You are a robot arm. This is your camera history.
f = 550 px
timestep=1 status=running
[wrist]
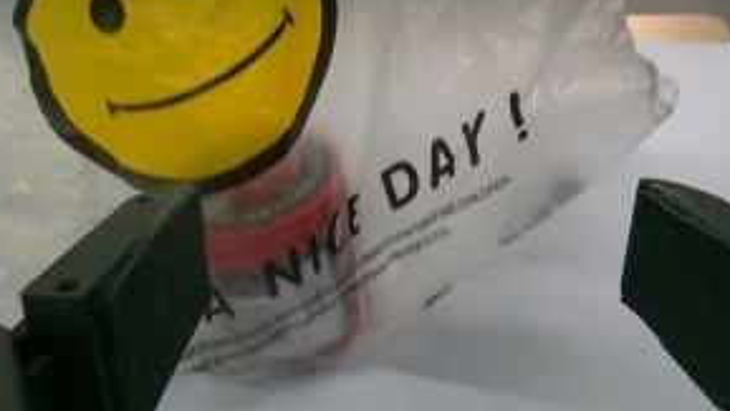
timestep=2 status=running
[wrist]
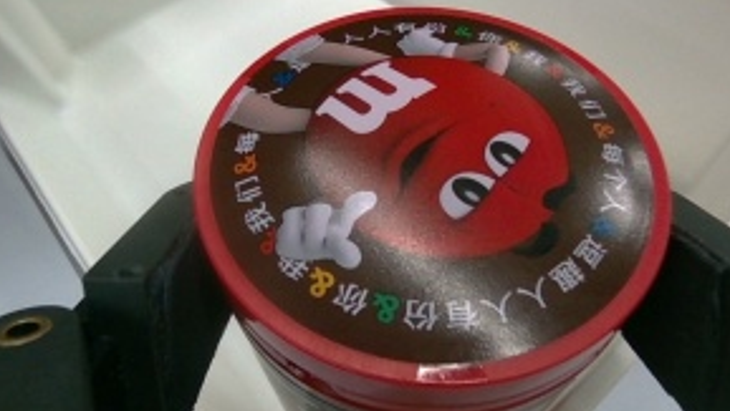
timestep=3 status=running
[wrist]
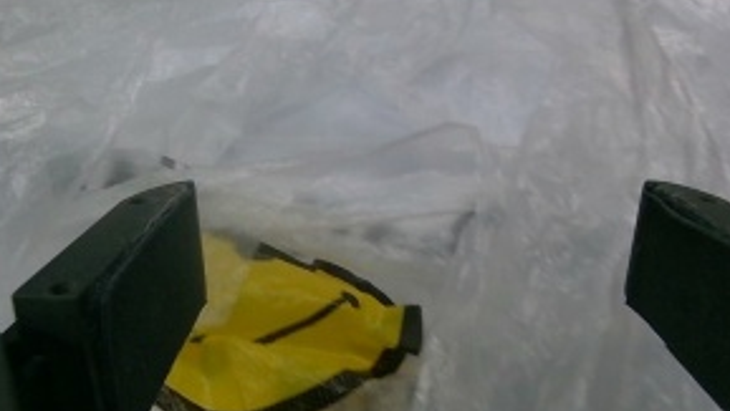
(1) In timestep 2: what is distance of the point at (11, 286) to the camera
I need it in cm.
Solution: I'd say 23.0 cm.
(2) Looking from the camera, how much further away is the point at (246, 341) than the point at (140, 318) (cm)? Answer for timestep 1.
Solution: 11.3 cm behind.
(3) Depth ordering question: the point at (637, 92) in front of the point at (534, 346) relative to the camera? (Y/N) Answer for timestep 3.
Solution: N
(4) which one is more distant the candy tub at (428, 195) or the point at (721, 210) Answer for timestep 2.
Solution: the point at (721, 210)
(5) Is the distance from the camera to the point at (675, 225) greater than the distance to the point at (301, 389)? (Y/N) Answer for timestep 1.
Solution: N
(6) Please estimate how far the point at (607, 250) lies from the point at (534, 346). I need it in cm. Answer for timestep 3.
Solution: Roughly 4.0 cm.
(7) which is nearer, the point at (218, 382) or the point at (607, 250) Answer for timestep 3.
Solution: The point at (218, 382) is nearer the lens.
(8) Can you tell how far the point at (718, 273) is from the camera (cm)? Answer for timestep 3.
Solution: Roughly 7.9 cm from the viewpoint.
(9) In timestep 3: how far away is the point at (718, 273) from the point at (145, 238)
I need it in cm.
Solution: 8.4 cm or so.
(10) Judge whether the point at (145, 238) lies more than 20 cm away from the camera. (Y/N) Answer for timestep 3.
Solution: N
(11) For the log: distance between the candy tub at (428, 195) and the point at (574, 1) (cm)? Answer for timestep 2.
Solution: It comes to 17.4 cm.
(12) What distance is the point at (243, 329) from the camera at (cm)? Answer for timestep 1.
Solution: That's 18.8 cm.
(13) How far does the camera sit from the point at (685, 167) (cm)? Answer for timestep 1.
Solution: Around 26.9 cm.
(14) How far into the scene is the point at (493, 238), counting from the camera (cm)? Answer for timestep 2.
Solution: Close to 7.2 cm.
